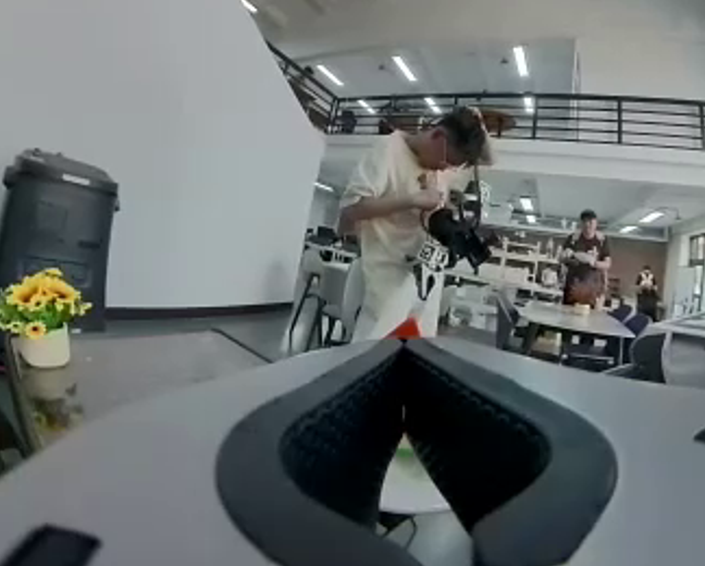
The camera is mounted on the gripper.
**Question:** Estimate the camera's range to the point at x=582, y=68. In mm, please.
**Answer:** 3475 mm

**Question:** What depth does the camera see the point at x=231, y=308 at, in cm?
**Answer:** 319.8 cm

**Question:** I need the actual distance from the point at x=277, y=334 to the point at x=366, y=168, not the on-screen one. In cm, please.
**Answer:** 227.2 cm

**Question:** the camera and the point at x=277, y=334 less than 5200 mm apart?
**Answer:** yep

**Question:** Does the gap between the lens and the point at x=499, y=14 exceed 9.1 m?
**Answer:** nope

